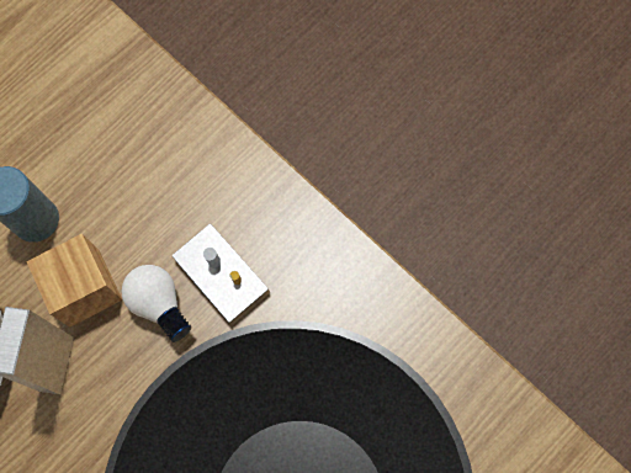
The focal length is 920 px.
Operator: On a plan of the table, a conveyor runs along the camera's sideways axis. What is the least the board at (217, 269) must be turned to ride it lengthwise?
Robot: 49°
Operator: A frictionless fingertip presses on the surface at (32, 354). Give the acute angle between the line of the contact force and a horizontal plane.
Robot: 0°
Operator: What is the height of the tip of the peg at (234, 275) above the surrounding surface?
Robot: 13 millimetres
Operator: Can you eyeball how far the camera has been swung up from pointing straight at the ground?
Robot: 18°
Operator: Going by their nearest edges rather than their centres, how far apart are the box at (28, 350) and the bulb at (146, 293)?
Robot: 43 millimetres
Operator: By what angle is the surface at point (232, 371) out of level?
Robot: 64°
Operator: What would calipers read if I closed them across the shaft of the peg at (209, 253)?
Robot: 9 millimetres
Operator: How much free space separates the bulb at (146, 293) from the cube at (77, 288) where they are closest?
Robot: 5 millimetres
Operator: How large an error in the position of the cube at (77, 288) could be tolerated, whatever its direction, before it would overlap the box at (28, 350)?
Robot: 7 millimetres
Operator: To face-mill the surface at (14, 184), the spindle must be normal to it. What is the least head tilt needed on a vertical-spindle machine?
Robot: 0°
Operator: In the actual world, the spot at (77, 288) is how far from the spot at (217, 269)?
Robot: 93 millimetres
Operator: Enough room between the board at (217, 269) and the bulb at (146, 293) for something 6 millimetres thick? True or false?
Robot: True
